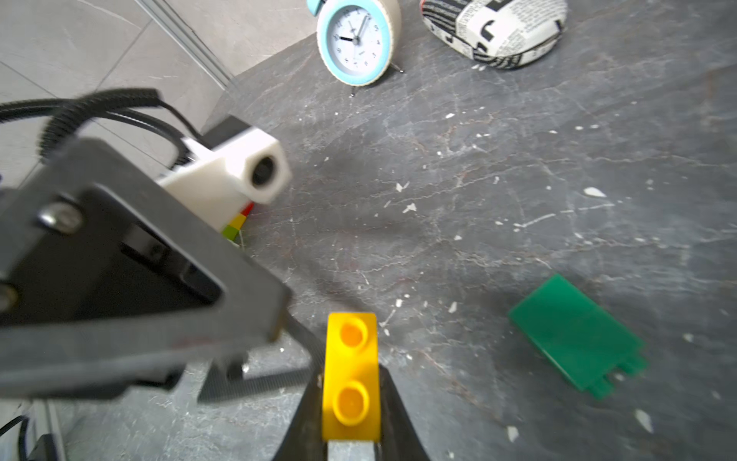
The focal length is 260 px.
Between point x=261, y=77 and the green lego brick at pixel x=573, y=340, the one closer to the camera is the green lego brick at pixel x=573, y=340.
Given point x=257, y=426 and point x=636, y=392, the farther one from the lens is point x=257, y=426.
Point x=458, y=289 lies at roughly 6.5 inches from the camera.
Point x=361, y=274 is at a depth of 8.2 inches.
Seen from the camera, point x=318, y=292 lies at a depth of 8.8 inches.
